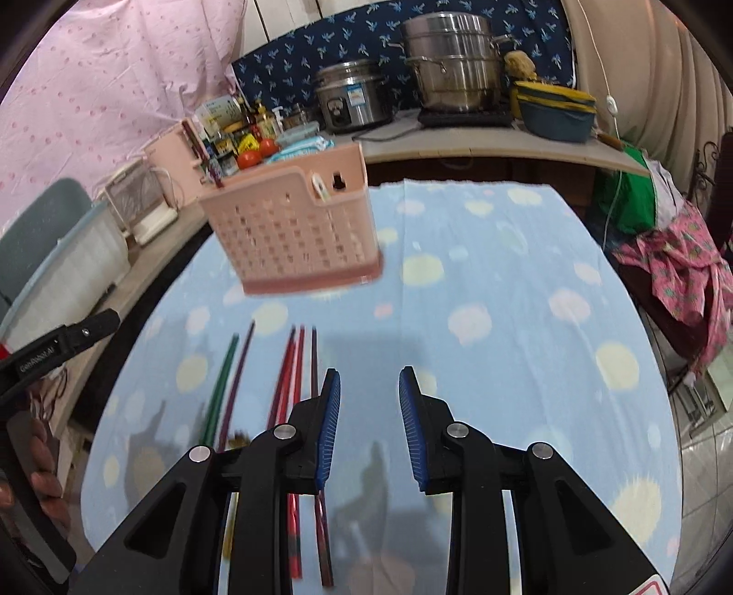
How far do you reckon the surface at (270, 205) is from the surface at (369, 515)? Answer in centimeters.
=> about 28 centimeters
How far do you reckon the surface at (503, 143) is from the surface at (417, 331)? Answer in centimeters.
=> about 56 centimeters
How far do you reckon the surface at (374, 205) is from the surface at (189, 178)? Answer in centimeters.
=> about 60 centimeters
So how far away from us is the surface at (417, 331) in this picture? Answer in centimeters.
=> about 26 centimeters
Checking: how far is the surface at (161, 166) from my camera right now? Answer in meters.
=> about 0.57 meters
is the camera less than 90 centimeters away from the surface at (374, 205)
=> yes
